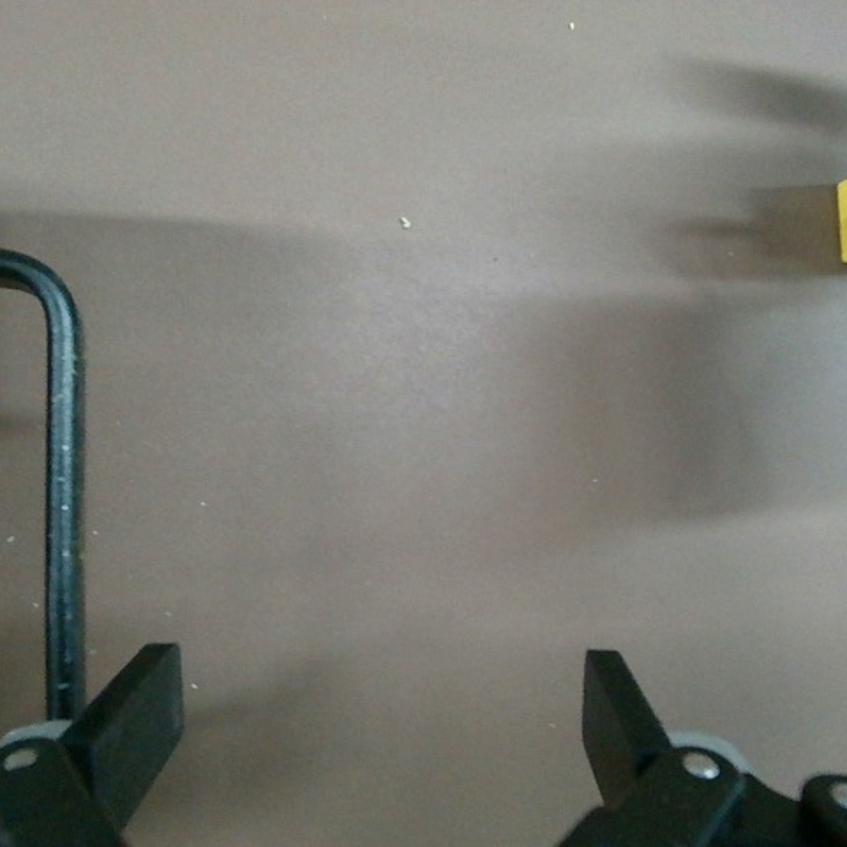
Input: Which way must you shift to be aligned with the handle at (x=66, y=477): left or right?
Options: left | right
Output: left
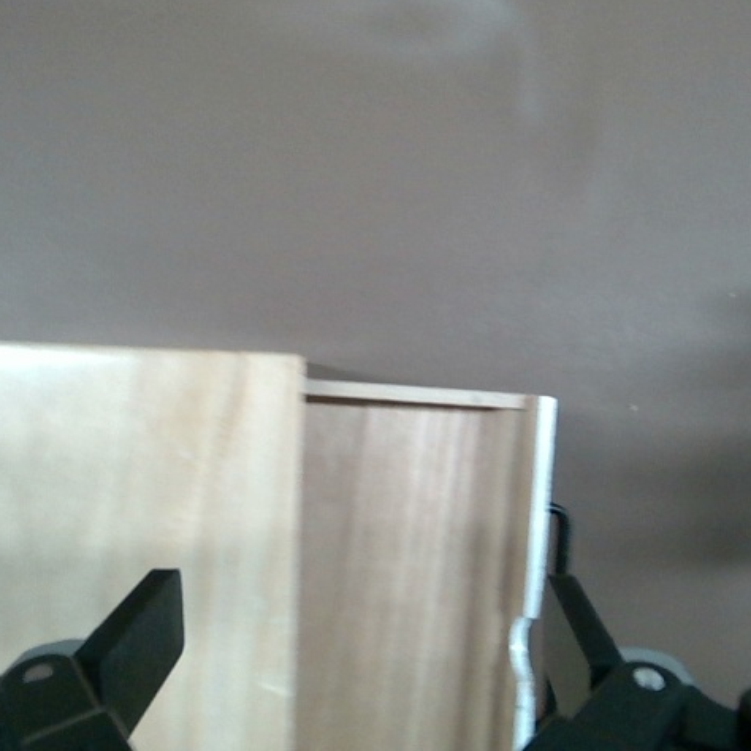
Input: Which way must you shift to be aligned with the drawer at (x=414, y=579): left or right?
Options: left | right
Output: right
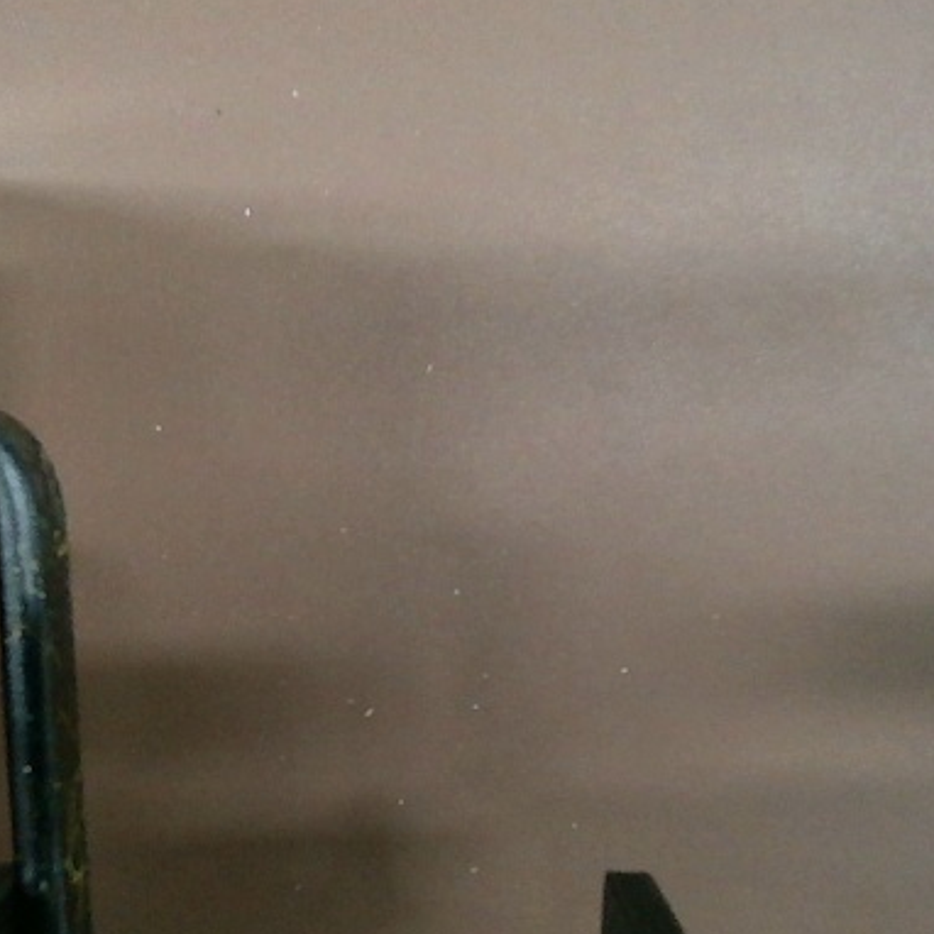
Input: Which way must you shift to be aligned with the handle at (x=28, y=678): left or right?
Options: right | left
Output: left
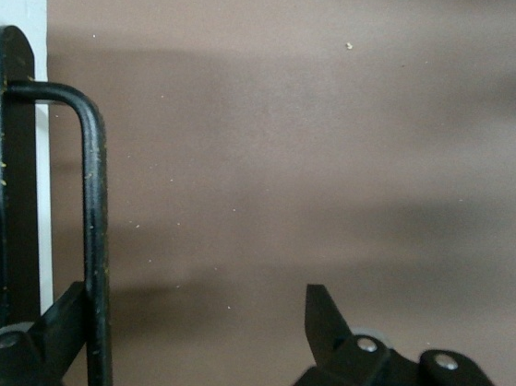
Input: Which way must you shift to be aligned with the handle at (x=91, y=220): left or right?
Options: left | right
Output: left
